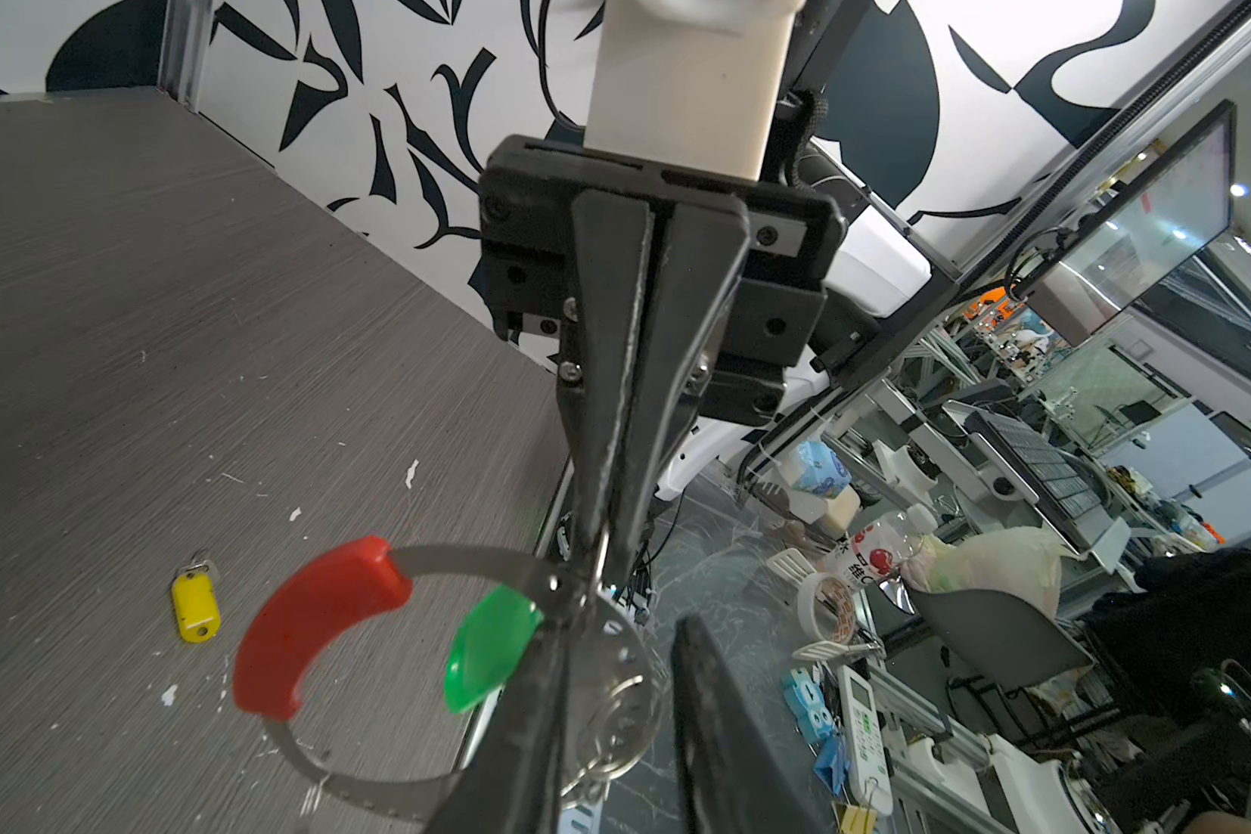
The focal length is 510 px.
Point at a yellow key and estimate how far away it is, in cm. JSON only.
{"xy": [193, 590], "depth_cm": 35.8}
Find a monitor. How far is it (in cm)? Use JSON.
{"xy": [1171, 212], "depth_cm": 52.7}
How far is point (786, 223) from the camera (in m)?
0.141
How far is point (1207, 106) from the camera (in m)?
0.538
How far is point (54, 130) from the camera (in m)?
0.547
